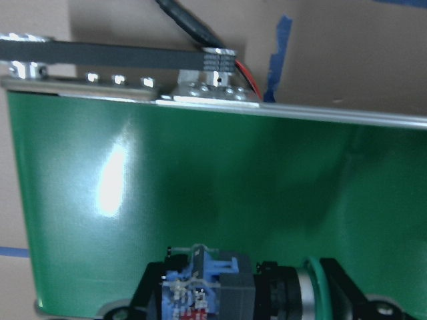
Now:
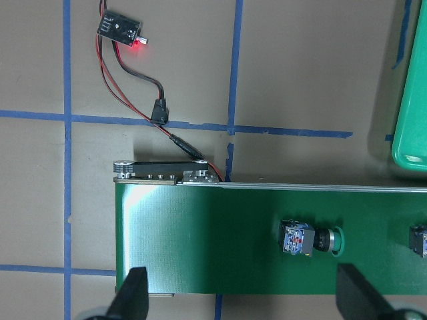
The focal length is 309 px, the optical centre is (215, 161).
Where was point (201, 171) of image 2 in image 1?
[218, 75]
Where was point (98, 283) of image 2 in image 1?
[29, 267]
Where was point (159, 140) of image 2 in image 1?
[129, 1]
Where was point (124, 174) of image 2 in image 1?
[24, 66]
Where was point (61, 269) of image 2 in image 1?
out of view
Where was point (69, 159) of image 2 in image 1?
out of view
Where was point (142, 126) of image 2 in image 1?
out of view
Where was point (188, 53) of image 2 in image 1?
out of view
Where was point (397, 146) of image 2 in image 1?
out of view
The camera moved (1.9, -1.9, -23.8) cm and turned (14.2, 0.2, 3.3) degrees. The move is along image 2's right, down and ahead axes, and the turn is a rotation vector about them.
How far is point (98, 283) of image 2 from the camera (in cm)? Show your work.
In image 1: (29, 267)
Lens distortion: small
Without the rotation = (29, 267) rotated by (-14.2, -0.2, -3.3) degrees = (12, 376)
Shift in y = 376 − 283 = 93 px
Pixels from centre = 376 − 161 = 215 px
Depth = (focal length × move down − pixels from centre × move ahead) ÷ shift = (309 × (-1.9) − 215 × (-23.8)) ÷ 93 = (-587.1 − (-5117)) ÷ 93 = 4529.9 ÷ 93 = 48.7 cm
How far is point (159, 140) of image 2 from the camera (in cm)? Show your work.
In image 1: (129, 1)
Lens distortion: small
Without the rotation = (129, 1) rotated by (-14.2, -0.2, -3.3) degrees = (129, 93)
Shift in y = 93 − 140 = -47 px
Pixels from centre = 93 − 161 = -68 px
Depth = (focal length × move down − pixels from centre × move ahead) ÷ shift = (309 × (-1.9) − (-68) × (-23.8)) ÷ (-47) = (-587.1 − 1618.4) ÷ (-47) = -2205.5 ÷ (-47) = 46.9 cm
